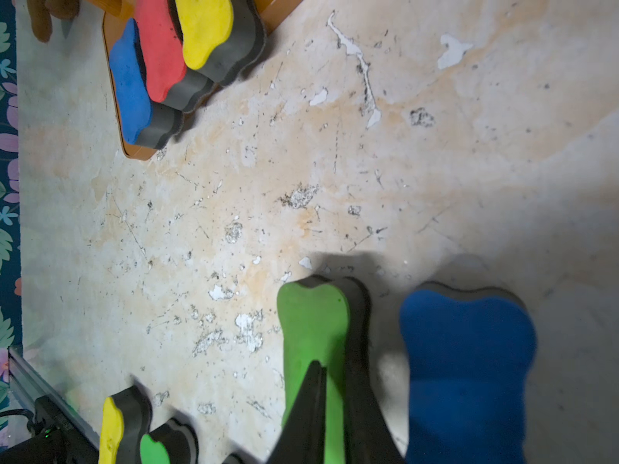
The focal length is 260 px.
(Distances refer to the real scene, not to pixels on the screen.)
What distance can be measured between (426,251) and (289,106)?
0.10 m

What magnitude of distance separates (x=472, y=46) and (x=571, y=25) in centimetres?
2.7

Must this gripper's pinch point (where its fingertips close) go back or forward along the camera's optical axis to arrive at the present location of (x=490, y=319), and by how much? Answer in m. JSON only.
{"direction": "back", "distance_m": 0.025}

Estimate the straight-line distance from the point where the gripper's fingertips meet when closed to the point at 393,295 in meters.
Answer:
0.04

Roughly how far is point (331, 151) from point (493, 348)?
0.304ft

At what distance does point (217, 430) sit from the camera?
0.18 metres

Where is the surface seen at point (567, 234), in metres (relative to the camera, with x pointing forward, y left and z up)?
(0.075, -0.080, -0.001)

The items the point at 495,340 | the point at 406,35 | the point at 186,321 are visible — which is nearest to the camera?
the point at 495,340

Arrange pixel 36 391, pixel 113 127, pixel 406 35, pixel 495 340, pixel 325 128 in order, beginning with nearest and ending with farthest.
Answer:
1. pixel 495 340
2. pixel 406 35
3. pixel 325 128
4. pixel 113 127
5. pixel 36 391

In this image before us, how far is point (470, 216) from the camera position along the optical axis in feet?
0.29

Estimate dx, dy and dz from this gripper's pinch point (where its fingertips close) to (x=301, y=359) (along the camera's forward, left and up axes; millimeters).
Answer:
(11, 10, 0)

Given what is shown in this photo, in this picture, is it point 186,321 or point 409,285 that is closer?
point 409,285

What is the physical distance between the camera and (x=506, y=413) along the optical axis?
0.234 ft

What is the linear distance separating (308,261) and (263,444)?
105 mm

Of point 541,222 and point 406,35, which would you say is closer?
point 541,222

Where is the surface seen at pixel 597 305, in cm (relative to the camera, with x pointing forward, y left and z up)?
(7.3, -8.6, -2.1)

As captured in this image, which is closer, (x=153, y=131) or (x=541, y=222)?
(x=541, y=222)

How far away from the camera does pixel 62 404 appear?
0.36 metres

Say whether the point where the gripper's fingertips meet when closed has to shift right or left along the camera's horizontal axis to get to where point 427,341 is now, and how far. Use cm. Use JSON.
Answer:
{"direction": "right", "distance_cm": 3.1}

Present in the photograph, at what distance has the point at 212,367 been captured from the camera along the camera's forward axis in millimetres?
178

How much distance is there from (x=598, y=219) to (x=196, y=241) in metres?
0.20

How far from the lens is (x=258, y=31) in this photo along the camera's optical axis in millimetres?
123

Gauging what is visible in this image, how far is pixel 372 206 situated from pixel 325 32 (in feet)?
0.27

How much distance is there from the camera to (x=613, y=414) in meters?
0.07

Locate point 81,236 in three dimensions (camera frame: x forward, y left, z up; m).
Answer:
(0.313, 0.258, -0.004)

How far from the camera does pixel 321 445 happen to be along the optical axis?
0.08m

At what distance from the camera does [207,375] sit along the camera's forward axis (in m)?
0.18
